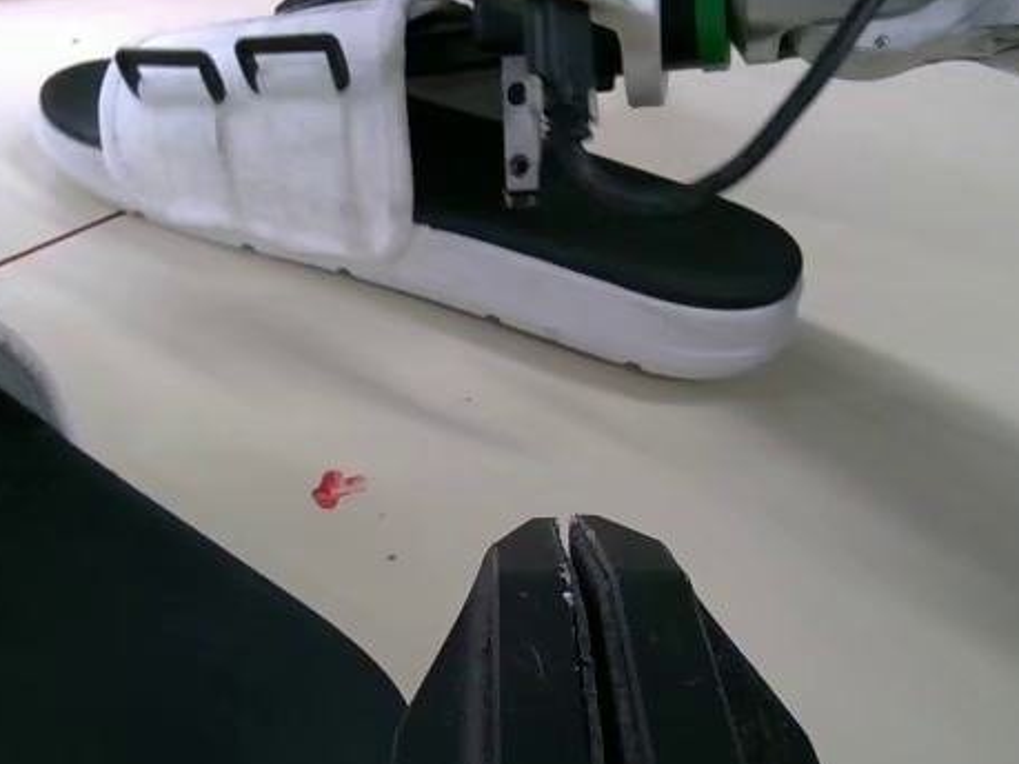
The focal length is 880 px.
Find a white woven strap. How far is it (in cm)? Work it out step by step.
Pixel: (296, 165)
Edges: (251, 240), (264, 19)
Apparent size = √((264 - 251)² + (240 - 19)²) = 221 px
Physical size ≈ 6.1 cm
Depth = focal length · physical size / apparent size = 880 · 6.1 / 221 = 24.3 cm
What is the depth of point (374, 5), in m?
0.218
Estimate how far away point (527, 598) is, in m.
0.075
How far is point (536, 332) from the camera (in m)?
0.258
